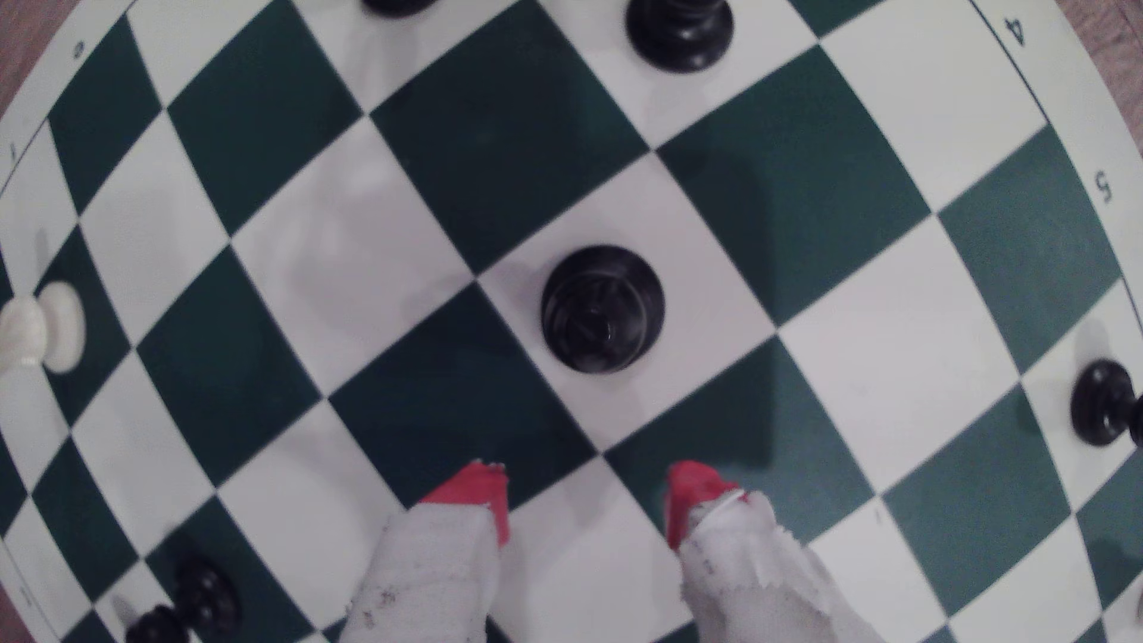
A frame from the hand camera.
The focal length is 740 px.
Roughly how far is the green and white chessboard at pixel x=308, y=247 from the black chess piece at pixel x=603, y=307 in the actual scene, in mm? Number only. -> 62
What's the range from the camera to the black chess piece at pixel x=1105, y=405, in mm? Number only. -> 113
